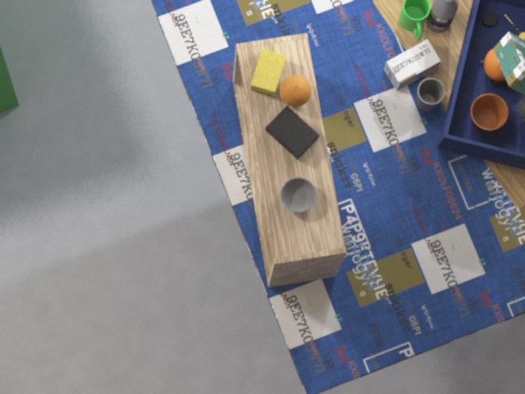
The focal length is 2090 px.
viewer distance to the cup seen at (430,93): 17 ft
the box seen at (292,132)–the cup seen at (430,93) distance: 2 ft
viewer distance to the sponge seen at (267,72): 15 ft
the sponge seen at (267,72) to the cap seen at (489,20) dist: 2 ft
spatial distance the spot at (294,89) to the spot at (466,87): 2 ft
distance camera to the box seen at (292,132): 15 ft
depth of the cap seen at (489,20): 17 ft
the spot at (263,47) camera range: 15 ft
